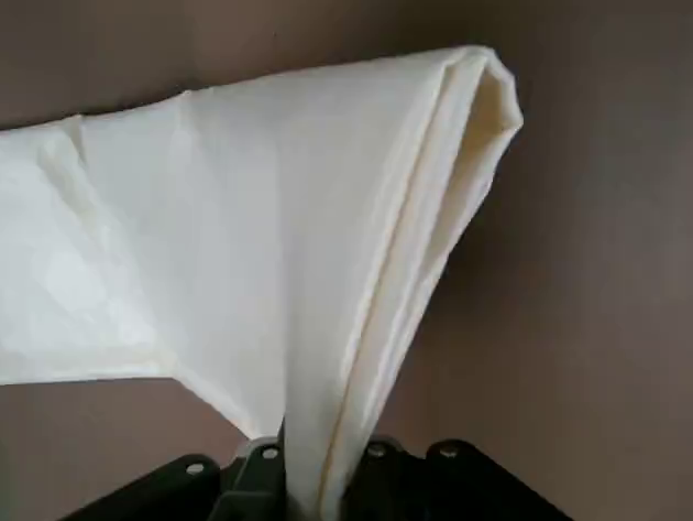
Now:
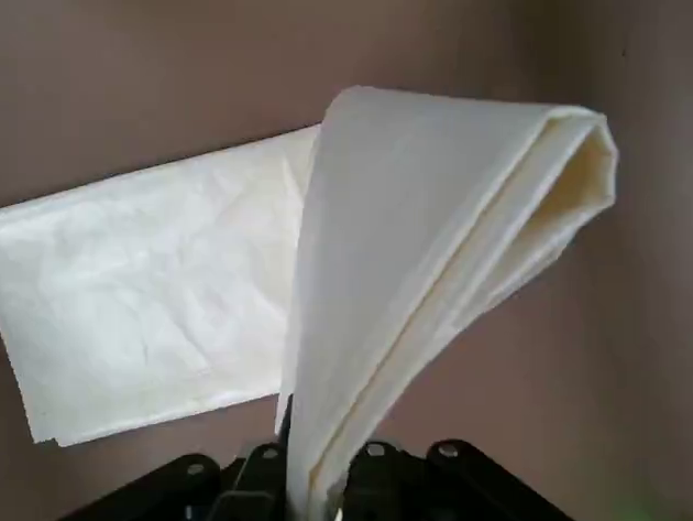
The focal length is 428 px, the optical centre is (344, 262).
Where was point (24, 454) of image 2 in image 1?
out of view
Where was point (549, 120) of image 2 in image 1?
moved
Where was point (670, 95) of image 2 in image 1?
[573, 172]
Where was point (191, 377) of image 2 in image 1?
[4, 350]
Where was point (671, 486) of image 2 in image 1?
out of view
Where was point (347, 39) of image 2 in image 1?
[156, 23]
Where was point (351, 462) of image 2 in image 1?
on the gripper
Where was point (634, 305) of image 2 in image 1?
[471, 397]
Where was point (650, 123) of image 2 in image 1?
[538, 203]
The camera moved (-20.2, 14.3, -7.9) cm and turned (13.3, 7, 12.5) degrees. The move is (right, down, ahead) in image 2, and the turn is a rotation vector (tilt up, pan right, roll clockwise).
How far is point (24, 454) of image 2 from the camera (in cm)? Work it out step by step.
In image 1: out of view, so can't triangulate
Depth ≈ 43.3 cm
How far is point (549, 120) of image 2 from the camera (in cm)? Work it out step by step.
In image 1: it moved, so can't triangulate
Depth ≈ 13.4 cm
